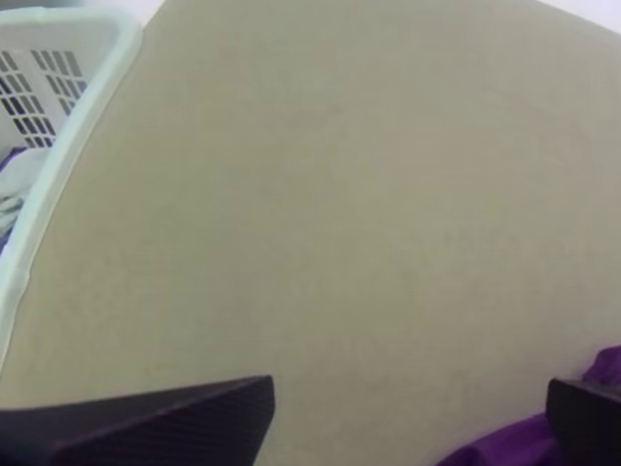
Input: For this image, is point (580,142) less than 50 centimetres away from the camera?
Output: yes
Input: distance camera point (147,351)
(Unit: centimetres)
Output: 24.7 centimetres
Input: Give me the difference in range between the white basket located at (31,212) and point (553,399), the first being farther. (Unit: centimetres)
Output: 18.2 centimetres
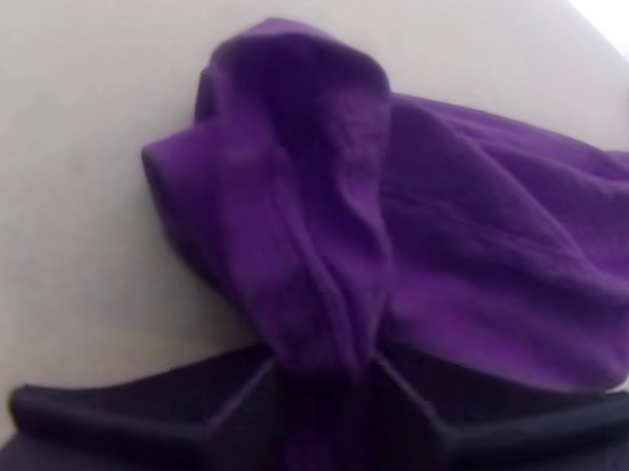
Input: For this image, is the t-shirt located at (509,237) less than 30 centimetres away from the camera?
Output: yes
Input: distance camera point (564,22)
(Unit: centimetres)
Output: 33.3 centimetres
Input: Give me the difference in range between point (509,190) and point (136,362), the first being farther. (Unit: centimetres)
Output: 4.7 centimetres
